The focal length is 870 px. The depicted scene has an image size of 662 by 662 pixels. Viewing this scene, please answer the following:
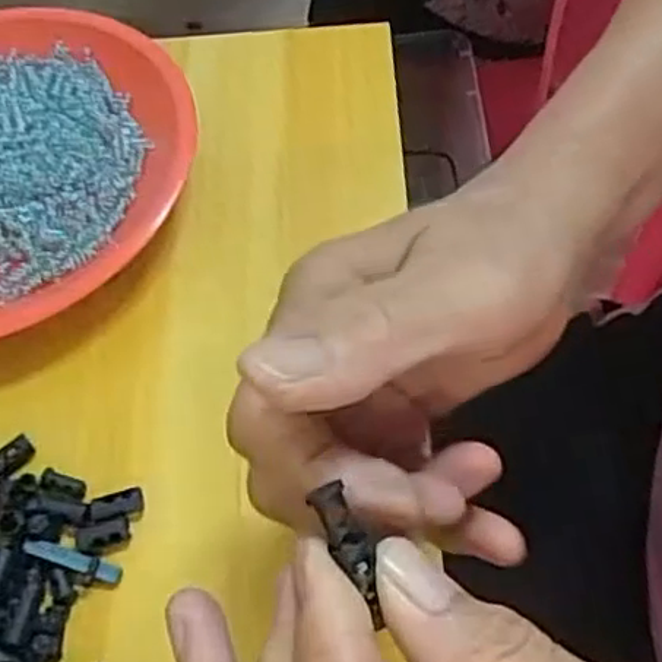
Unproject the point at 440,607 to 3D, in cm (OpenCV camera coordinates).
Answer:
(2.2, 5.4, 17.7)

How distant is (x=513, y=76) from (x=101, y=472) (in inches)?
21.12

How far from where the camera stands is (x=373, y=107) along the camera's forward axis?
44.6cm

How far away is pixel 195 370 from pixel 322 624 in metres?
0.203

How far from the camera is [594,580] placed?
47.5 centimetres

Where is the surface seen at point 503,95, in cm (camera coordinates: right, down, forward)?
(15.0, -20.5, 73.6)

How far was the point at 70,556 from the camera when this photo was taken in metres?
0.314

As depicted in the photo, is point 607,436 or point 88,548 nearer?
point 88,548

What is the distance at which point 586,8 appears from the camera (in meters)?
0.586

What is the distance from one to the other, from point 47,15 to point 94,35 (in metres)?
0.030

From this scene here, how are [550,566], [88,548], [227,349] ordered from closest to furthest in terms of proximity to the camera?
1. [88,548]
2. [227,349]
3. [550,566]

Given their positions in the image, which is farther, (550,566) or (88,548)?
(550,566)

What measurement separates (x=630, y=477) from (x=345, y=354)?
0.340 m

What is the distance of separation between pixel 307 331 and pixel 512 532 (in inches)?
3.49

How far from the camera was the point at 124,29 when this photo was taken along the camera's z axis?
0.426 metres

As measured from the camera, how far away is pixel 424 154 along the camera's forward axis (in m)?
0.738

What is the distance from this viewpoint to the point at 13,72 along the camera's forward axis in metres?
0.429

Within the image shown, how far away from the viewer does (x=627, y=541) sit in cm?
47.7

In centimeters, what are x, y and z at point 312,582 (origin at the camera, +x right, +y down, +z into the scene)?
(-0.4, 4.9, 17.8)

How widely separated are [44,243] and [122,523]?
13.5 centimetres

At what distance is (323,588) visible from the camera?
6.90 inches

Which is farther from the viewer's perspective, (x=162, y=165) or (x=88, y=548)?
(x=162, y=165)

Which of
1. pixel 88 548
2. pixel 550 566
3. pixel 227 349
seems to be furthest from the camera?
pixel 550 566
